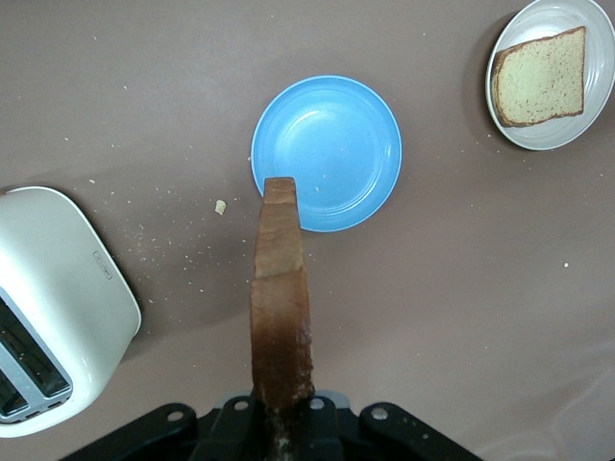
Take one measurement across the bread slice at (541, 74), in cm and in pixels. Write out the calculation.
True size ≈ 10.7 cm
Edge pixels: (534, 40), (551, 118)
Apparent size = √((551 - 534)² + (118 - 40)²) = 80 px
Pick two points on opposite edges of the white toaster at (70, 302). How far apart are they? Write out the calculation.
True size ≈ 23.7 cm
Edge pixels: (70, 201), (70, 416)
Apparent size = 416 - 201 = 215 px
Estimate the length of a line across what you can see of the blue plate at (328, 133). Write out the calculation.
True size ≈ 19.7 cm
Edge pixels: (270, 104), (386, 198)
Apparent size = √((386 - 270)² + (198 - 104)²) = 149 px
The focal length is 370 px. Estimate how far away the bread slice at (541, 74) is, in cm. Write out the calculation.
Distance = focal length · true size / apparent size = 370 · 10.7 / 80 = 49.5 cm
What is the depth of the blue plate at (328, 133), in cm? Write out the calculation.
Distance = focal length · true size / apparent size = 370 · 19.7 / 149 = 48.9 cm
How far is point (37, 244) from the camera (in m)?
0.353
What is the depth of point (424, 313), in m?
0.605
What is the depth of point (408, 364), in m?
0.629
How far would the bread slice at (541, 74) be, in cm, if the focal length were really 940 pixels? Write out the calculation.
Distance = focal length · true size / apparent size = 940 · 10.7 / 80 = 125.7 cm
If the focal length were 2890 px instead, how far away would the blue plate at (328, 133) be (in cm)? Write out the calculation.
Distance = focal length · true size / apparent size = 2890 · 19.7 / 149 = 382.1 cm
